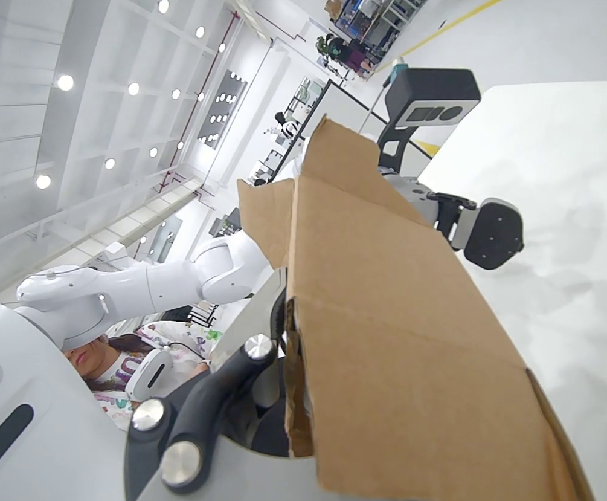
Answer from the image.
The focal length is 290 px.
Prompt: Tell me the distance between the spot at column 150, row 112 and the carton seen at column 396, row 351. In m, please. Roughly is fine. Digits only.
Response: 6.8

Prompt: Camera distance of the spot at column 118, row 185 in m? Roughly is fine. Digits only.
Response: 5.8

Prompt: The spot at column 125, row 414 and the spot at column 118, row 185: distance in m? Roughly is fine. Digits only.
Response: 6.3

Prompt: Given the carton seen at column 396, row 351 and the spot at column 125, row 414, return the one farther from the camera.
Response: spot at column 125, row 414

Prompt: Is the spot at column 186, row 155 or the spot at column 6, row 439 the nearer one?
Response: spot at column 6, row 439

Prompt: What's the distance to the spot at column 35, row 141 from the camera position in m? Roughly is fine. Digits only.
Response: 4.0

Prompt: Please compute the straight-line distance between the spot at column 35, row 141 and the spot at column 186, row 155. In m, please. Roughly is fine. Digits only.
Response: 3.0

